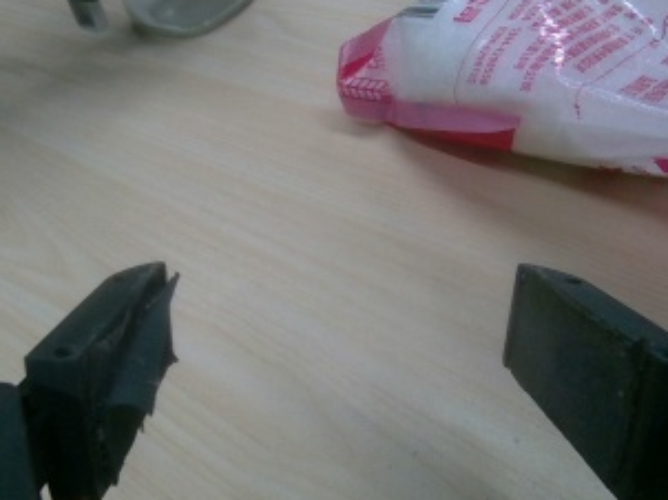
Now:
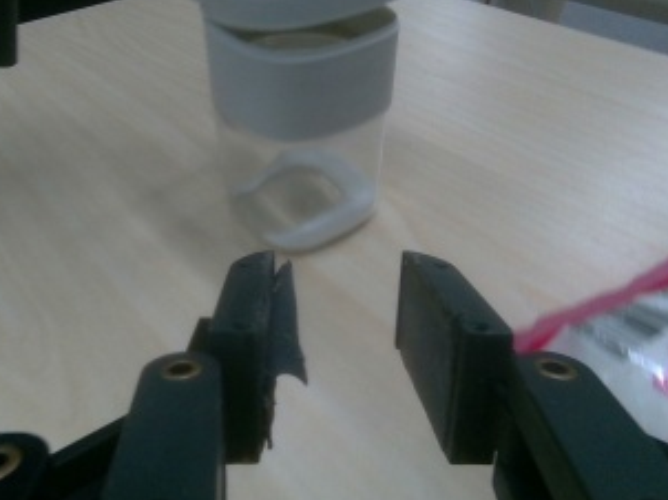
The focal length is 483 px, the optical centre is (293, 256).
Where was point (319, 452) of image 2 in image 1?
[222, 189]
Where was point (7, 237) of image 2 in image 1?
out of view
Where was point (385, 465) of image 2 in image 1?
[279, 181]
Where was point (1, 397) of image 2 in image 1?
out of view
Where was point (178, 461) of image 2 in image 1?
on the gripper
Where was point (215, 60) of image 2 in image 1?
out of view
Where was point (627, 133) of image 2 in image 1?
out of view
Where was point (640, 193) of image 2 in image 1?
out of view
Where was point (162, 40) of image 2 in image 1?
out of view
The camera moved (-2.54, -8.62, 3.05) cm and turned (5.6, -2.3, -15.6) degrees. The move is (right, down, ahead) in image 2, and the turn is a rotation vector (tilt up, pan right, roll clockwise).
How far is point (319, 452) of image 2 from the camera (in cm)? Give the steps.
In image 1: (222, 189)
Lens distortion: small
With the camera's turn undone = (222, 189) rotated by (-5.6, 2.3, 15.6) degrees = (256, 223)
Shift in y = 223 - 452 = -229 px
Pixels from centre = 223 - 256 = -33 px
Depth = (focal length * move down - pixels from centre * move ahead) / shift = (483 * (-8.62) - (-33) * 3.05) / (-229) = (-4163.46 - (-100.65)) / (-229) = -4062.81 / (-229) = 17.7 cm
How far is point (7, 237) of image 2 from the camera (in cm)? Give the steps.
In image 1: out of view, so can't triangulate
Depth ≈ 26.1 cm
